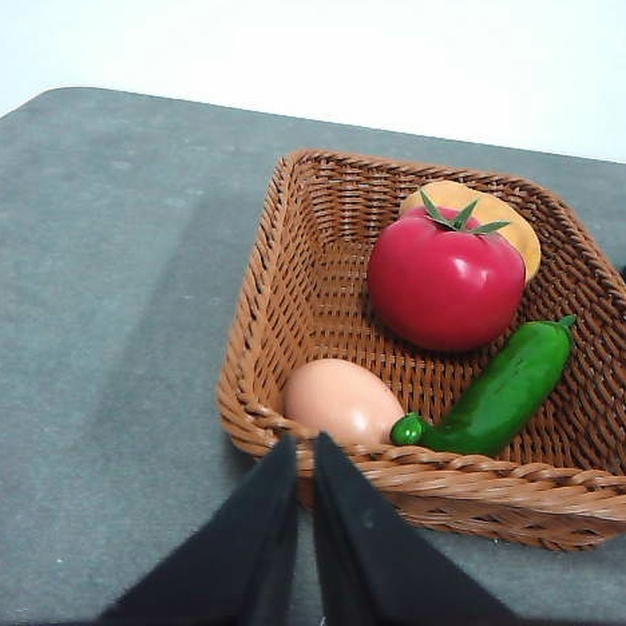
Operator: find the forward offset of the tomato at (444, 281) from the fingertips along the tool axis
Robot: About 181 mm, forward only.
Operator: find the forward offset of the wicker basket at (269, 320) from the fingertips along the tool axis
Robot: Approximately 138 mm.
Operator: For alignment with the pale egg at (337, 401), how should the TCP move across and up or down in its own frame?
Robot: Aligning the claw with the pale egg at (337, 401) in the gripper frame takes 12 mm right and 50 mm down.
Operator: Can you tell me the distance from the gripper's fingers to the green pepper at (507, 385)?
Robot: Distance is 179 mm.
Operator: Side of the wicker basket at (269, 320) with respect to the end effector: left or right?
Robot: Left, judging by the image.
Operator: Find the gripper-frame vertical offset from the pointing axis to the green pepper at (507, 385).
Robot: For the arm to point straight at the green pepper at (507, 385), its up/down shift in the gripper's frame is 60 mm down.
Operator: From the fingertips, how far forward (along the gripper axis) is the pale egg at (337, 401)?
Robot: 108 mm.
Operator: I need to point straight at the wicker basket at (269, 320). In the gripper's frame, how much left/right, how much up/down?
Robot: It's 17 mm left and 26 mm down in the gripper's frame.
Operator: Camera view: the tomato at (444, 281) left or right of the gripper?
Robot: right
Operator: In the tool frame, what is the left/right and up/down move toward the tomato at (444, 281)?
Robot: The alignment correction needed for the tomato at (444, 281) in the gripper frame is 68 mm right and 23 mm down.
